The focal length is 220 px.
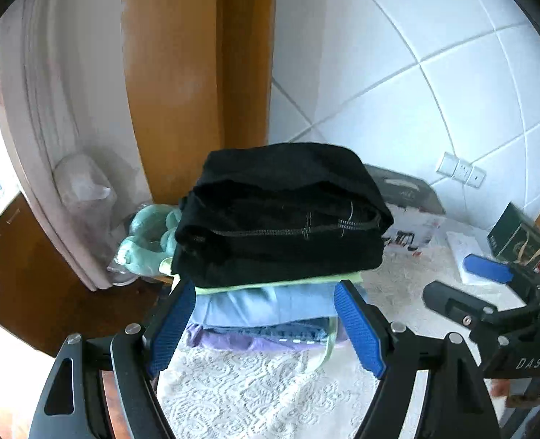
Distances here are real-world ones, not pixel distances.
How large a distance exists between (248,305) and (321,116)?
0.606 metres

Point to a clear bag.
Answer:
(146,239)

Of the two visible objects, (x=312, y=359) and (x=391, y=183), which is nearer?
(x=312, y=359)

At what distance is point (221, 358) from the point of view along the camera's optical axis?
0.945ft

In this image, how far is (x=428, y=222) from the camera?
0.385 meters

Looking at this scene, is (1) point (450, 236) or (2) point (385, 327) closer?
(2) point (385, 327)

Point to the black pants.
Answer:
[284,213]

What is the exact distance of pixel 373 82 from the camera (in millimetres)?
508

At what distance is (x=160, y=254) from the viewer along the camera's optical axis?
0.535 m

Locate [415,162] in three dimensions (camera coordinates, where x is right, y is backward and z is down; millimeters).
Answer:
(498, -631, -196)

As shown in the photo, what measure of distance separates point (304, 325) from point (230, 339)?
0.109 metres

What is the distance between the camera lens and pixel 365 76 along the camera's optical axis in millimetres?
504

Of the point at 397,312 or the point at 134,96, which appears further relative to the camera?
the point at 134,96

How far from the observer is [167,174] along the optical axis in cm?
67.1

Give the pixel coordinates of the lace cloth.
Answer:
[251,388]

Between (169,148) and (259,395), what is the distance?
64.5cm

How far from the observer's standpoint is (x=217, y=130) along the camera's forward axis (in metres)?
0.524

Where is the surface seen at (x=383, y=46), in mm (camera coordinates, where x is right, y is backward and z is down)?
(316, -420, -475)

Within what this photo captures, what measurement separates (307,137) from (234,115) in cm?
27.3

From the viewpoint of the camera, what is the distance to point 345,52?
0.471 meters
